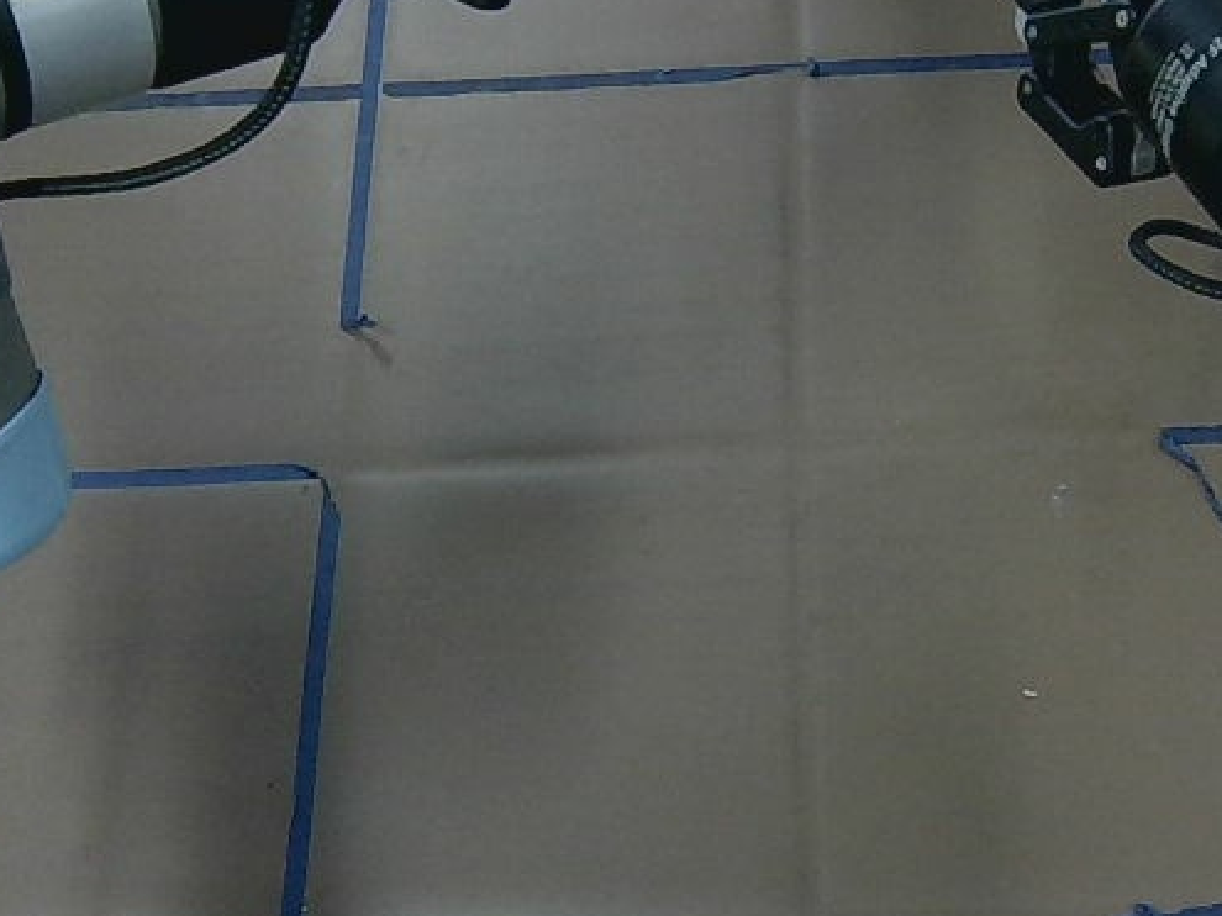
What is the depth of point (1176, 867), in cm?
78.9
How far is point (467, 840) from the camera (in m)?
0.81
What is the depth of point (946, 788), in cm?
80.8
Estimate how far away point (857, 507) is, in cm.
87.0
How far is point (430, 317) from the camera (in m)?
0.93
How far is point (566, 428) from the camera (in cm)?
89.7
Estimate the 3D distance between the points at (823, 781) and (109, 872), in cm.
33.8
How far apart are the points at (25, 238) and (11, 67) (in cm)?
53.4
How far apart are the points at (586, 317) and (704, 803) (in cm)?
27.6
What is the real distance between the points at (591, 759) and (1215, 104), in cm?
47.7
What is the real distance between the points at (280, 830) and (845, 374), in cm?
36.1
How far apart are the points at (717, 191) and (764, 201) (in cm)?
2.6
